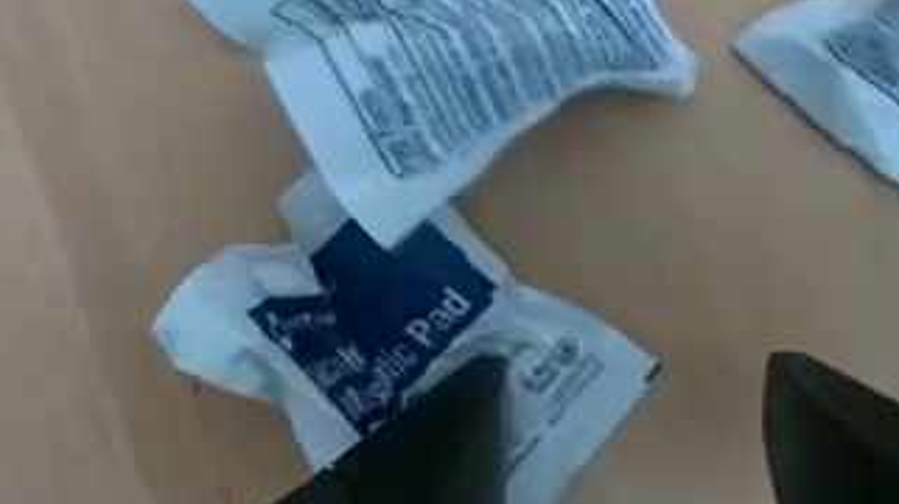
Relative to the gripper's current aim, how far over and up or down is the blue-marked packet @ (553, 385)?
Answer: Left: 0.9 cm, then up: 0.1 cm
